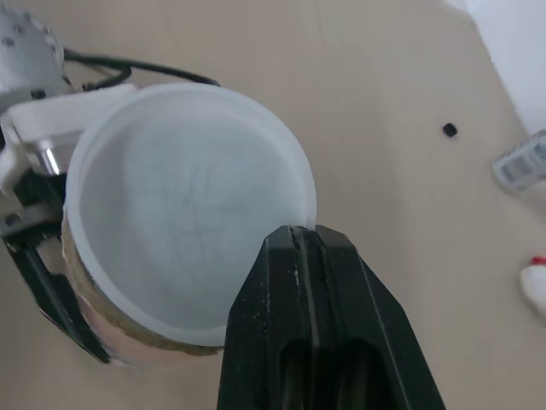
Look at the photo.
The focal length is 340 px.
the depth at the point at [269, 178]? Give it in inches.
~4.3 inches.
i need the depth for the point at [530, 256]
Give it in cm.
~41.1 centimeters.
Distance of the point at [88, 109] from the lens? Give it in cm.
~13.4 centimeters.
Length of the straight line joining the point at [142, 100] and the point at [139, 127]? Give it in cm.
~0.8 centimeters.
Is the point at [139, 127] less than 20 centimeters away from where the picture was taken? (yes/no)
Yes.
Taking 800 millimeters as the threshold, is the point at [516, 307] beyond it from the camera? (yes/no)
No.
